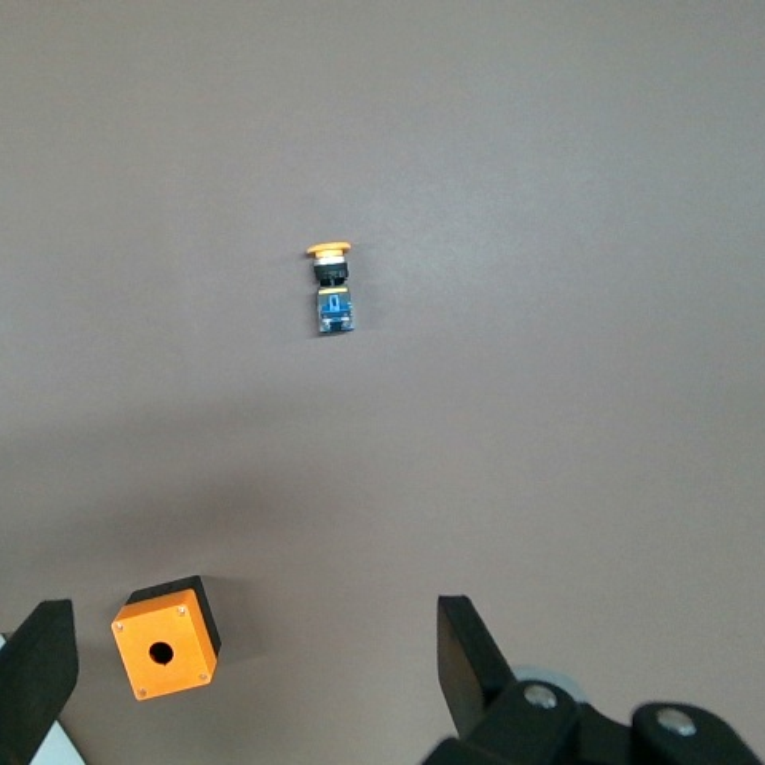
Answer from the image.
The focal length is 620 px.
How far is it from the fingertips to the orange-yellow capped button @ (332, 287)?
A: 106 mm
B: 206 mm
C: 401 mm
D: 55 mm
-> C: 401 mm
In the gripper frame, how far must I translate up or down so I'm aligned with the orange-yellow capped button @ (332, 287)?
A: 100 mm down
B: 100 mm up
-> B: 100 mm up
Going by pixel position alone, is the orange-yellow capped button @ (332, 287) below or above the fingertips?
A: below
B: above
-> B: above
